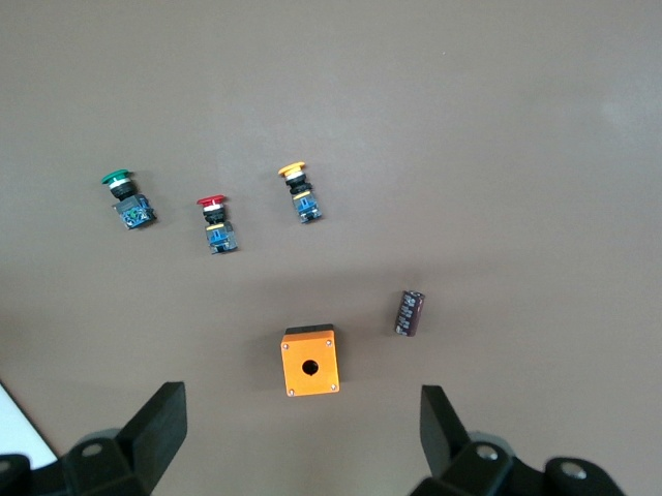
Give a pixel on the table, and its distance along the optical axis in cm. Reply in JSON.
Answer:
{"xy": [300, 434], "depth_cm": 61.8}

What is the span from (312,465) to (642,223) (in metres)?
0.62

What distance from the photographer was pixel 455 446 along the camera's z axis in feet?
0.37

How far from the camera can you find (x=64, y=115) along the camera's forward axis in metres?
0.55

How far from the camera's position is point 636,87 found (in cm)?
55.5

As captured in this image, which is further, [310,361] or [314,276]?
[314,276]

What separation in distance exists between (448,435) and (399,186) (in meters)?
0.48

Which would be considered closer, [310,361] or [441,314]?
[310,361]

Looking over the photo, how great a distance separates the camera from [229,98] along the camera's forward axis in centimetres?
55.2

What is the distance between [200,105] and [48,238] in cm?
29.5

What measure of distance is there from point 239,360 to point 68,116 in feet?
1.39

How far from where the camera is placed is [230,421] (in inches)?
24.20

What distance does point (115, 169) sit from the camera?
0.56 m

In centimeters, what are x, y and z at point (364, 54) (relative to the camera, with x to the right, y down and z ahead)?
(4.3, -26.8, 54.6)

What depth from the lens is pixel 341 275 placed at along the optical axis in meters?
0.59

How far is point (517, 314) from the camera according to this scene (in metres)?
0.60

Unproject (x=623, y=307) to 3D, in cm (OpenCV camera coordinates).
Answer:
(43.5, 8.7, 59.6)
